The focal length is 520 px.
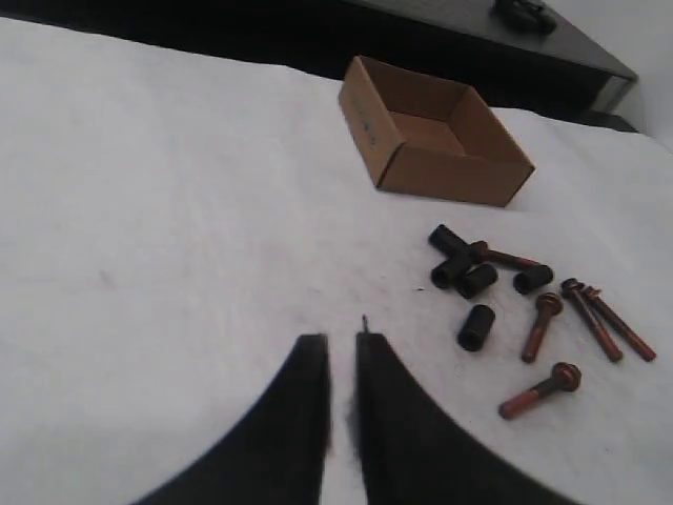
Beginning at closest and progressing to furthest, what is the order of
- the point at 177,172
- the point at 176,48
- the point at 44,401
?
the point at 44,401 < the point at 177,172 < the point at 176,48

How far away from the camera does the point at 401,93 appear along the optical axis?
0.581 meters

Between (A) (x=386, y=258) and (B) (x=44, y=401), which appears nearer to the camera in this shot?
(B) (x=44, y=401)

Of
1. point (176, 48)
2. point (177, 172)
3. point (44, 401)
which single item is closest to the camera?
point (44, 401)

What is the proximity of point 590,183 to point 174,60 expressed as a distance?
19.39 inches

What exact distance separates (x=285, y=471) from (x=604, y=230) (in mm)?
566

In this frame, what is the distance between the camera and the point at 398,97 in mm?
582

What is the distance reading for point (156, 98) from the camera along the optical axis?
44.5cm

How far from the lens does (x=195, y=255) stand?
32.4cm

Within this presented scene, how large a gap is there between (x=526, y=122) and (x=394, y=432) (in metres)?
0.688

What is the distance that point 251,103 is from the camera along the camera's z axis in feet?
1.647

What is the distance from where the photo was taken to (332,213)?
16.32 inches

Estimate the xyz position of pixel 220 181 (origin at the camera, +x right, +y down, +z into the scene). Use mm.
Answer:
(-88, -37, 391)

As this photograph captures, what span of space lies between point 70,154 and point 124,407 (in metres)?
0.194

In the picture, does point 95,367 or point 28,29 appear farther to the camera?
point 28,29

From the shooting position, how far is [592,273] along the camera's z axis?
48.8cm

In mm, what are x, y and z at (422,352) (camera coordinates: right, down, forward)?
(54, 78, 330)

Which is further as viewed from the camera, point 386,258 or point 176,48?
point 176,48

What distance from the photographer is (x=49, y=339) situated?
25.0cm

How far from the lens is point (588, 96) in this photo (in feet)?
2.564

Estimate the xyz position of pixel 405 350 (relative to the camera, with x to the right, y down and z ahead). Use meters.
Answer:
(0.043, 0.076, 0.327)

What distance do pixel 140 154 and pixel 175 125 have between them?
2.15 inches

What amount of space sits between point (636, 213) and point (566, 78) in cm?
24.3
